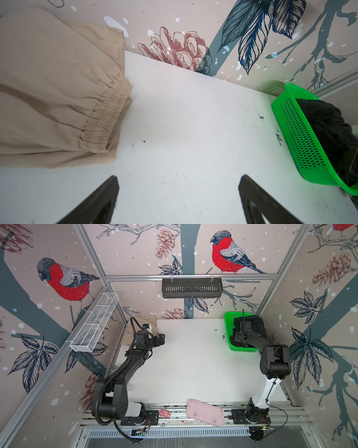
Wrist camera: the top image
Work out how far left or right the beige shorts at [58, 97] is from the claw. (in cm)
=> 19.7 cm left
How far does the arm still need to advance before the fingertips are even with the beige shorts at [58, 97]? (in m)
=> 0.136 m
